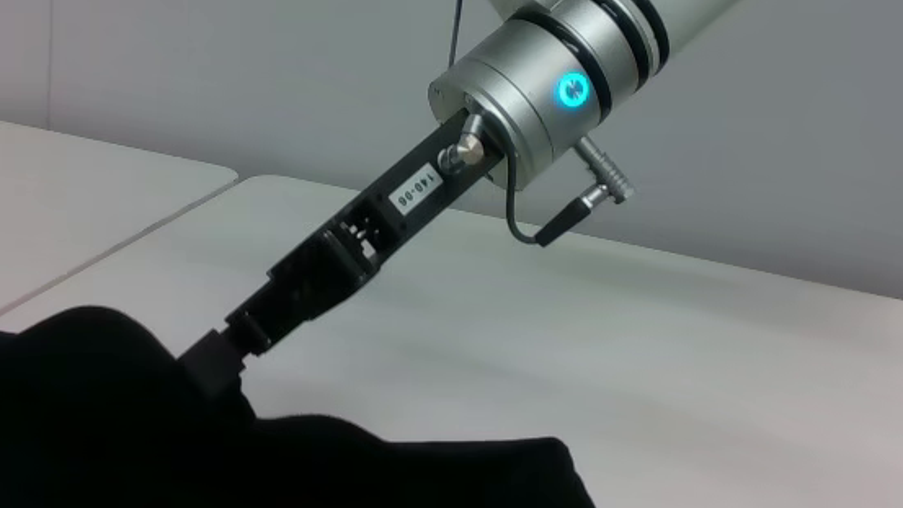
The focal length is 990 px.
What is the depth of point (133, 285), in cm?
61.5
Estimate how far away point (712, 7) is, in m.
0.460
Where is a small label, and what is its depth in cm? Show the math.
Position in the image: (425, 180)
Endpoints: (395, 208), (435, 172)
Size in pixels = √((435 − 395)² + (208 − 172)²) = 54 px
Real size ≈ 2.4 cm
Depth = focal length × real size ÷ size in pixels = 990 × 2.4 ÷ 54 = 44.0 cm
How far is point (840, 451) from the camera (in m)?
0.510
